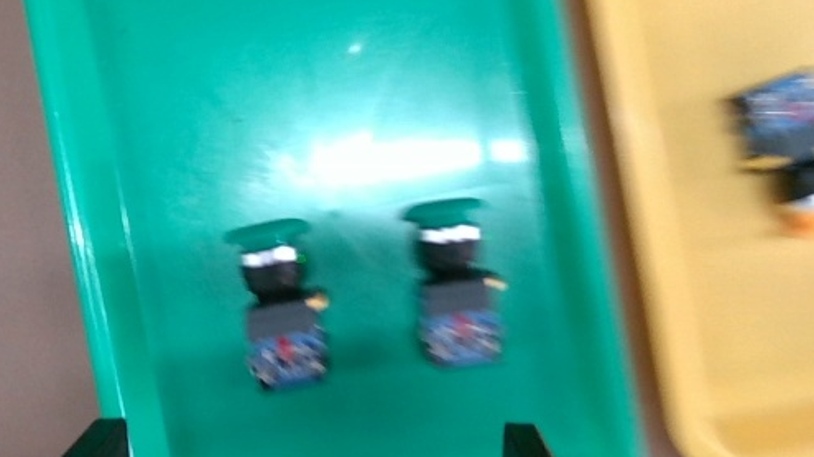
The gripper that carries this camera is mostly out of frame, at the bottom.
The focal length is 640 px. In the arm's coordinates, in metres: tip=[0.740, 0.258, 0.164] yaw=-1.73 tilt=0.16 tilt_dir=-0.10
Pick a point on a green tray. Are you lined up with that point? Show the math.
Green tray: pixel (165, 58)
Spot straight below the gripper: (344, 337)
Gap right in the picture: about -0.089 m
Gap up in the picture: about 0.145 m
Picture right, in the arm's axes = (cos(yaw), sin(yaw)) = (cos(-1.73), sin(-1.73)) = (-0.159, -0.987)
Picture up, in the arm's axes = (-sin(yaw), cos(yaw)) = (0.987, -0.159)
Move = gap right * picture right + gap up * picture up = -0.089 * (-0.159, -0.987) + 0.145 * (0.987, -0.159) = (0.157, 0.065) m
New position = tip + move = (0.740, 0.258) + (0.157, 0.065) = (0.897, 0.323) m
Distance to move = sqrt(0.157^2 + 0.065^2) = 0.170 m
Lined up (within 0.02 m)? 0.170 >= 0.02, so no
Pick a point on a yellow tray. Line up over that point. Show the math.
Yellow tray: pixel (706, 355)
Spot straight below the gripper: (344, 337)
Gap right in the picture: about 0.188 m
Gap up in the picture: about -0.013 m
Picture right, in the arm's axes = (cos(yaw), sin(yaw)) = (cos(-1.73), sin(-1.73)) = (-0.159, -0.987)
Picture up, in the arm's axes = (-sin(yaw), cos(yaw)) = (0.987, -0.159)
Move = gap right * picture right + gap up * picture up = 0.188 * (-0.159, -0.987) + (-0.013) * (0.987, -0.159) = (-0.043, -0.183) m
New position = tip + move = (0.740, 0.258) + (-0.043, -0.183) = (0.697, 0.075) m
Distance to move = sqrt((-0.043)^2 + (-0.183)^2) = 0.188 m
Lined up to begin with (within 0.02 m)? 0.188 >= 0.02, so no
